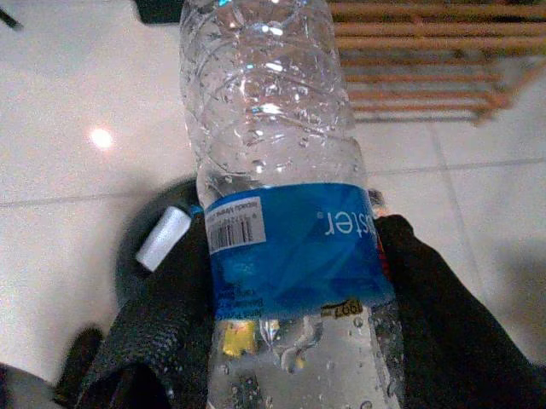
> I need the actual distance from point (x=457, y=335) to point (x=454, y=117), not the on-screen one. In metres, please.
Around 0.942 m.
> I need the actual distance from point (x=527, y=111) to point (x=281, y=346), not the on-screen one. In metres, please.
Around 1.076 m.
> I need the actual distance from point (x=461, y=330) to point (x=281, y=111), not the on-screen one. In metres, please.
Around 0.059 m.
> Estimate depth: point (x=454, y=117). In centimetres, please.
Around 86.8 cm.
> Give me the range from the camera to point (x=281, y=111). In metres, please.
Around 0.083 m.
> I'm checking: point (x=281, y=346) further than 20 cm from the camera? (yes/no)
No.
